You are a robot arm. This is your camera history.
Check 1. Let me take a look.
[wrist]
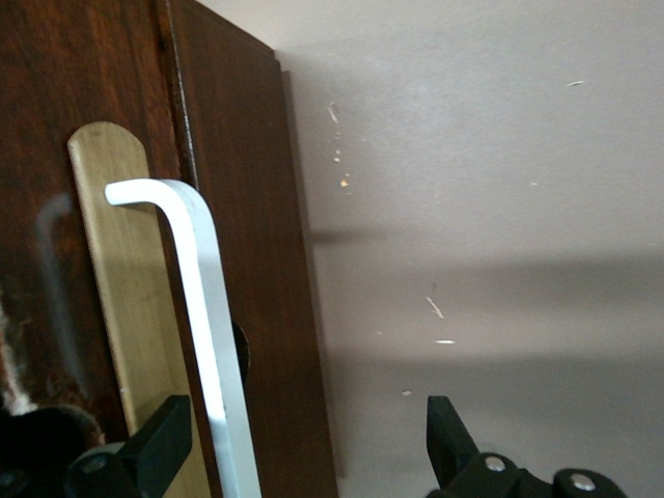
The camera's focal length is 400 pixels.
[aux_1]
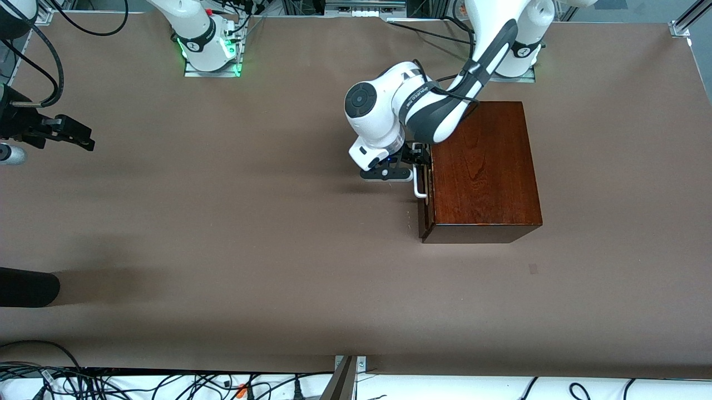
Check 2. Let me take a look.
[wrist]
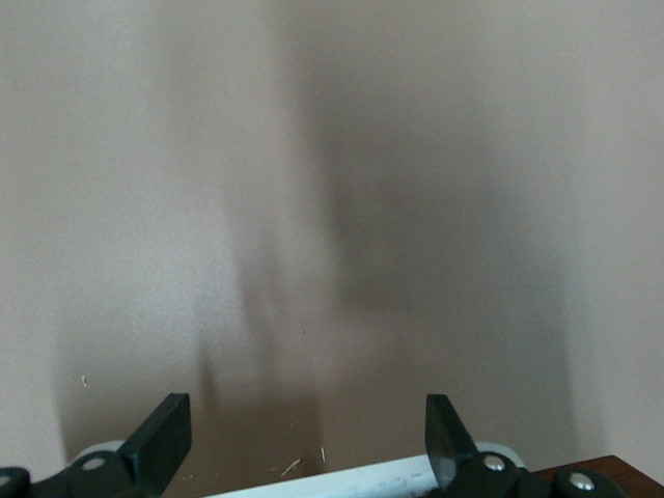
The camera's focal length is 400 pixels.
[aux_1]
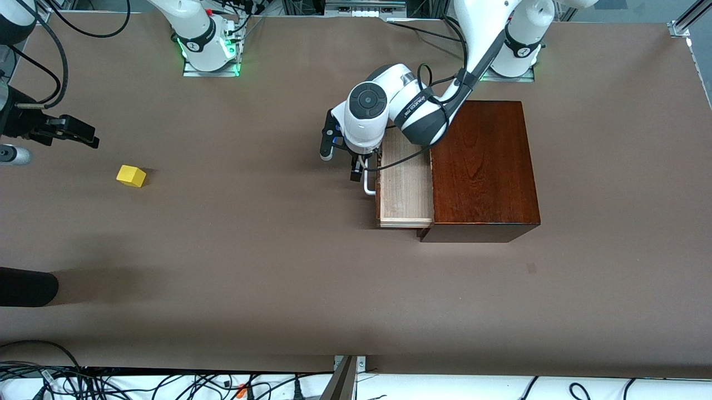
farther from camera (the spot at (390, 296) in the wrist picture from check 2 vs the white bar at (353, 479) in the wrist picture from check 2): the spot at (390, 296) in the wrist picture from check 2
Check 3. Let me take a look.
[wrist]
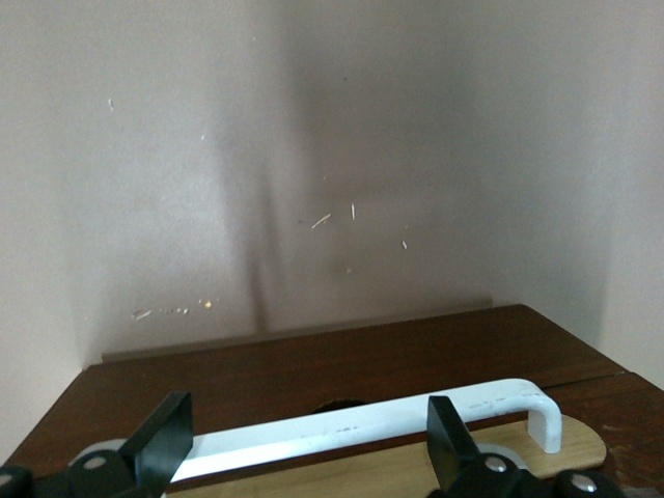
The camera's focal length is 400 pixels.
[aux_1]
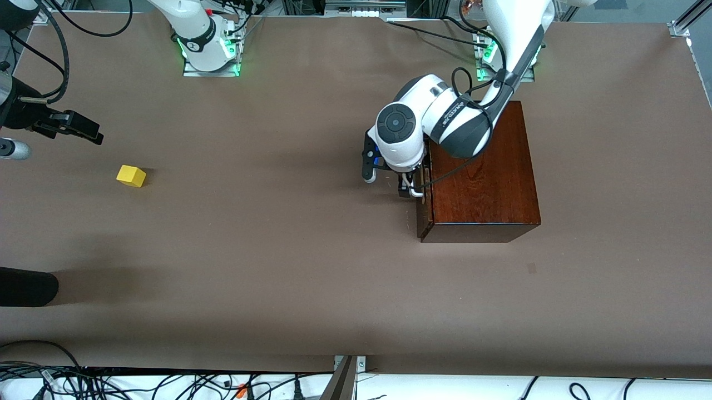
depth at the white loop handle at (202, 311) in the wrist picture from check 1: 126mm
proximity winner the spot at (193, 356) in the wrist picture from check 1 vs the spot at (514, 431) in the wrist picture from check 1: the spot at (193, 356) in the wrist picture from check 1
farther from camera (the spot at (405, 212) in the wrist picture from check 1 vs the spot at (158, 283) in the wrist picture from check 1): the spot at (405, 212) in the wrist picture from check 1
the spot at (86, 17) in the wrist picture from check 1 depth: 131mm
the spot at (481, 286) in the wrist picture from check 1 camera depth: 250mm
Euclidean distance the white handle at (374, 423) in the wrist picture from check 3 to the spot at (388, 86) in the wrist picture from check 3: 215mm
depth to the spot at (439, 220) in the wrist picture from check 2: 289mm
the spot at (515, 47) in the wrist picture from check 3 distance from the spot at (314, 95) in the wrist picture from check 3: 145mm
